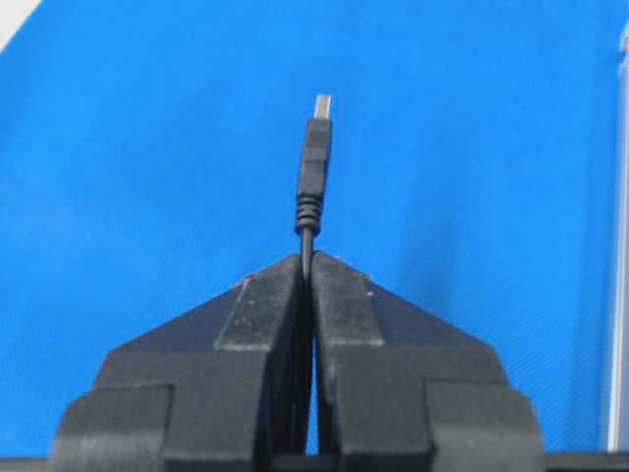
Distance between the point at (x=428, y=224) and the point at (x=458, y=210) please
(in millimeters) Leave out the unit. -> 13
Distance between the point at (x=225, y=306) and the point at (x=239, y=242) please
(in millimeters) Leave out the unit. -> 118
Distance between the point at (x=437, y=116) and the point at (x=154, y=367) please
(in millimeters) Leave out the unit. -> 199
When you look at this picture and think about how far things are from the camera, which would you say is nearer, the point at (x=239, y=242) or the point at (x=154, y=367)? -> point at (x=154, y=367)
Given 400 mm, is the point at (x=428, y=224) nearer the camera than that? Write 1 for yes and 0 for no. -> 1
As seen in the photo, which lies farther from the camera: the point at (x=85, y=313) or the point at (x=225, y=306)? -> point at (x=85, y=313)
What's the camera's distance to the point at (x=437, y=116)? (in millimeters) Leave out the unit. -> 260
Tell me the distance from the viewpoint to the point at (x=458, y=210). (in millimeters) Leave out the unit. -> 236
